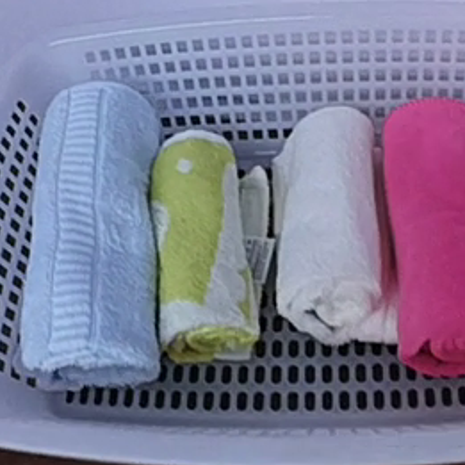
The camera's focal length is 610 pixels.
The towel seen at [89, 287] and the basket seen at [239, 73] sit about 0.171 m from each other.
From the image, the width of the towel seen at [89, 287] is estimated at 0.066 m.
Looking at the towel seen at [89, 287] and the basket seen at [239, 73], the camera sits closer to the towel.
